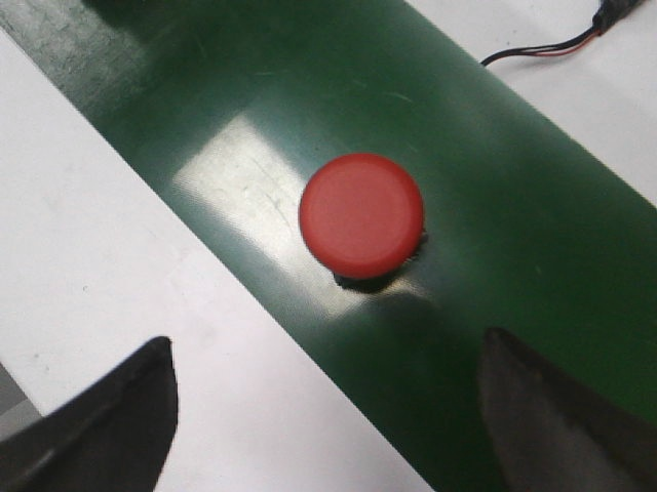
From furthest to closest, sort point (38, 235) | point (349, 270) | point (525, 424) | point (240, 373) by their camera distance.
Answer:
point (38, 235) → point (240, 373) → point (349, 270) → point (525, 424)

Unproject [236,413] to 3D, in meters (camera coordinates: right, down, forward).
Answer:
(-0.050, 0.102, 0.289)

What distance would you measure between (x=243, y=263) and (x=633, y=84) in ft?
0.791

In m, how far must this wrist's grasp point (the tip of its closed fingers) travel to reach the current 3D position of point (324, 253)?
0.039

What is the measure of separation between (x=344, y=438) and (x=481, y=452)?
0.095 m

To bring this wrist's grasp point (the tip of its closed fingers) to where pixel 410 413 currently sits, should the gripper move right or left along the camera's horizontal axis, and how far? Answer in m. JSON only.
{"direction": "right", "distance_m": 0.032}

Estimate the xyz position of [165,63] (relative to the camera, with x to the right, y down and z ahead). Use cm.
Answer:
(-7.8, -8.4, 25.0)

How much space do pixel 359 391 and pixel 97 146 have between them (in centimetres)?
22.8

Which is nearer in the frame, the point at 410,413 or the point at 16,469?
the point at 16,469

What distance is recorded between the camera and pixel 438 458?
20.6cm

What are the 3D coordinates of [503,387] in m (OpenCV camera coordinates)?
(0.036, 0.031, 0.102)

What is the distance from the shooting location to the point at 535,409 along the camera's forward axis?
0.292ft

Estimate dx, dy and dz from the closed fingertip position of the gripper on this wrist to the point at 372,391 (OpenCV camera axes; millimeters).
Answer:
(17, 34, 97)

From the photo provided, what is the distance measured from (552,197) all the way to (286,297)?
0.400 ft

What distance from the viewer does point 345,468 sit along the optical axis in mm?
276

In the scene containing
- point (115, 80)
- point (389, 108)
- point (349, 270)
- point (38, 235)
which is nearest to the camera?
point (349, 270)

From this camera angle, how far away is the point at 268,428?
286 millimetres

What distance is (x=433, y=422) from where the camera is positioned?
208mm

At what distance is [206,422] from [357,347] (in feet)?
0.411

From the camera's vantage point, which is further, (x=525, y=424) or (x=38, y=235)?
(x=38, y=235)

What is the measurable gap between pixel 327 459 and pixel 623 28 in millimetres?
298

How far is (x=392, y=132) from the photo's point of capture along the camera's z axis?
229mm

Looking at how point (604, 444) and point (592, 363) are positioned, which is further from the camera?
point (592, 363)

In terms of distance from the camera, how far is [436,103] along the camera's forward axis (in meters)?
0.228

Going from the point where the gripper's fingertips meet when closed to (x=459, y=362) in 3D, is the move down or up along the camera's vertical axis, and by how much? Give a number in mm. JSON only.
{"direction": "down", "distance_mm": 21}

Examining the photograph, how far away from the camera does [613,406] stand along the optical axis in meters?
0.082

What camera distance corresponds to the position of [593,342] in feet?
0.673
